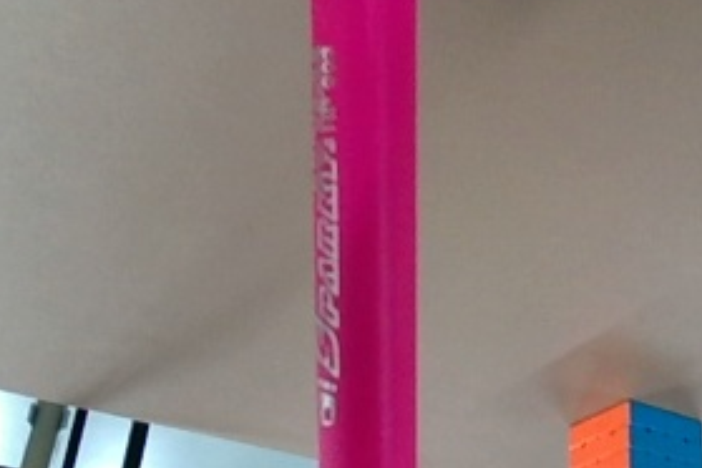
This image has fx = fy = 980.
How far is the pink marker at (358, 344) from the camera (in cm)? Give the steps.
True size ≈ 1.4 cm
Edges: (317, 344), (415, 344)
Size in the image = 415 - 317 = 98 px
Depth = focal length * true size / size in the image = 980 * 1.4 / 98 = 14.0 cm
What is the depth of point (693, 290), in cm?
46.6
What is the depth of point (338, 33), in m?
0.125
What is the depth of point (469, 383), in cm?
58.0
